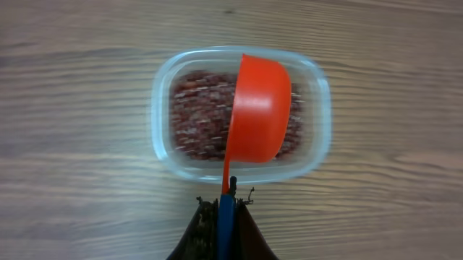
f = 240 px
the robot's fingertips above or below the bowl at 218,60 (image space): below
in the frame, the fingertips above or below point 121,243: above
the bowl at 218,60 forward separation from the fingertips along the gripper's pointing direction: 0.145 meters
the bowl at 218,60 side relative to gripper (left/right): left
